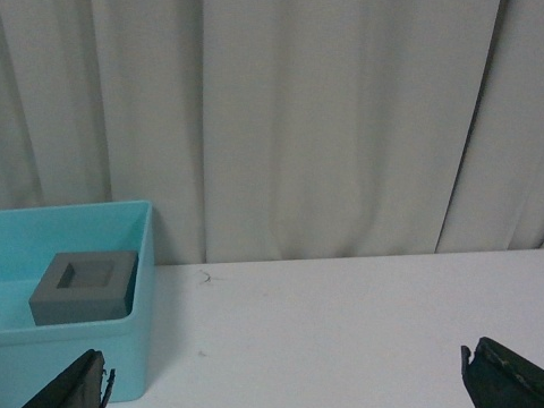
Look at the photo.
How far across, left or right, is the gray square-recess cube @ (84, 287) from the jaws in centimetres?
left by 15.8 centimetres
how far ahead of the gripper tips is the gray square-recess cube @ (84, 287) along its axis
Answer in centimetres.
30.1 centimetres
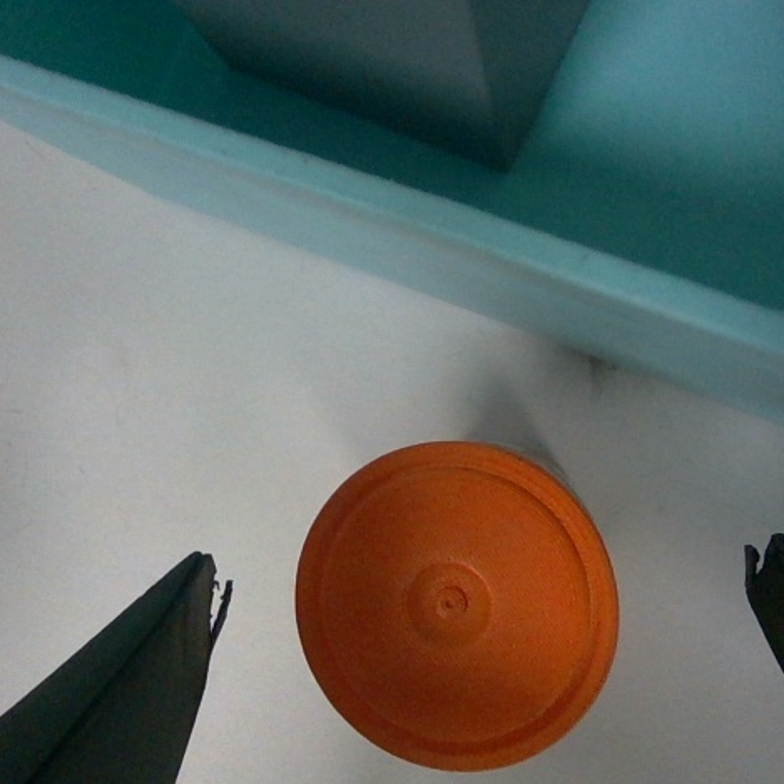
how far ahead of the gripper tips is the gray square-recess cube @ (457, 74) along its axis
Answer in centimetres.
7.1 centimetres
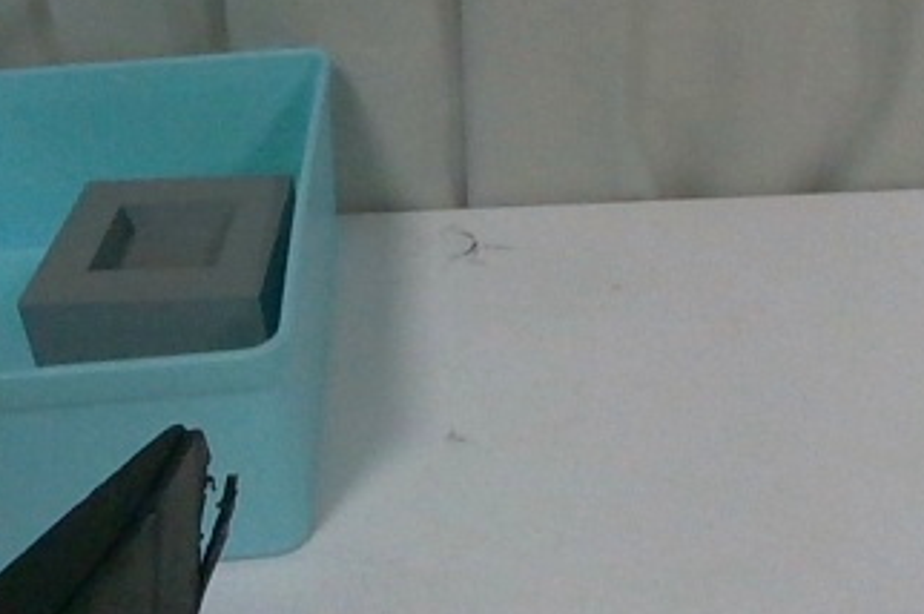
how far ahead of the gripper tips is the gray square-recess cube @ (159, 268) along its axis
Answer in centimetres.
30.0 centimetres
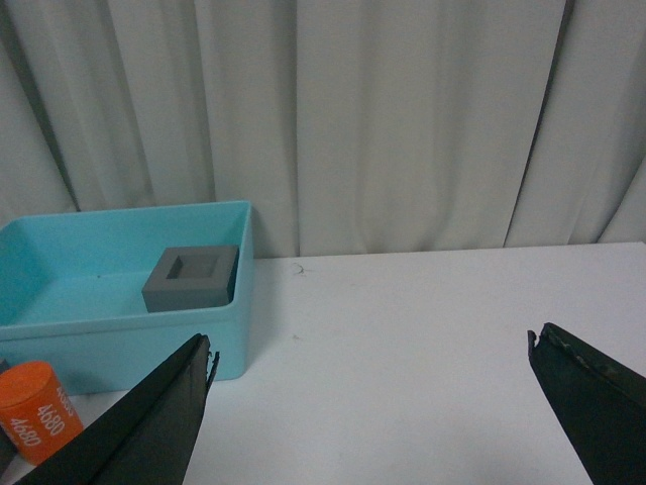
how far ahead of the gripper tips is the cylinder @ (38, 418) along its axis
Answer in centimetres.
13.1 centimetres
